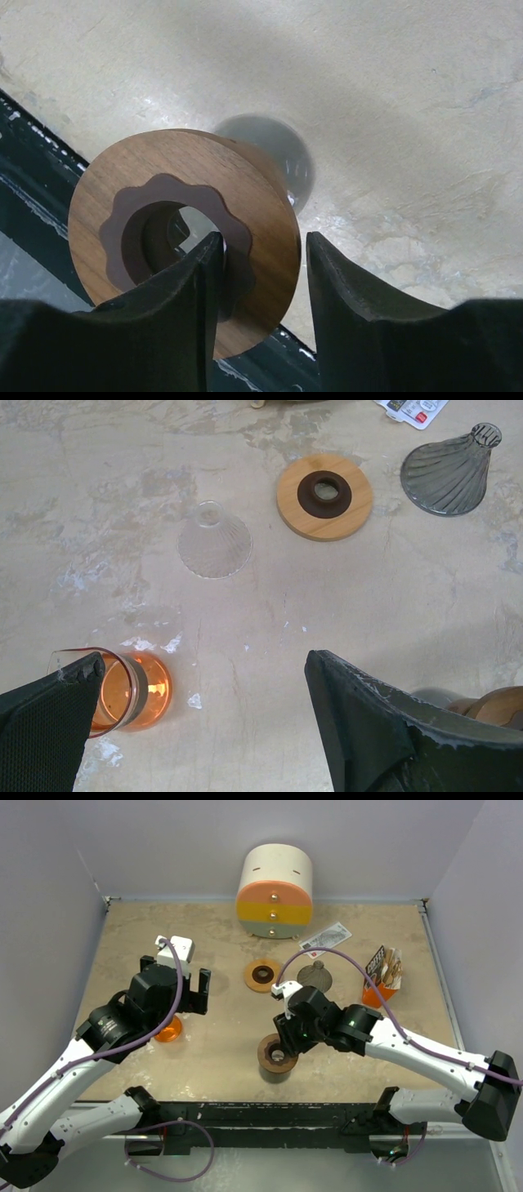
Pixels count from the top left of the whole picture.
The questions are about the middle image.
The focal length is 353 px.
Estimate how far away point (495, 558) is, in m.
0.43
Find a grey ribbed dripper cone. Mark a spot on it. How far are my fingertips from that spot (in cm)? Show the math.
Where the fingertips would meet: pixel (211, 658), depth ≈ 14.8 cm
Grey ribbed dripper cone: pixel (450, 469), depth ≈ 44.8 cm
Forward = object depth - fingertip depth = 44.8 - 14.8 = 30.0 cm
Right of the fingertips ≈ 29.2 cm
Down from the fingertips ≈ -19.2 cm
Straight-line distance = √(forward² + right² + down²) = √(30.0² + 29.2² + (-19.2)²) = 46.1 cm
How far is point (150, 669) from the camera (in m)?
0.39
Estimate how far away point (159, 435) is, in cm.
48.8
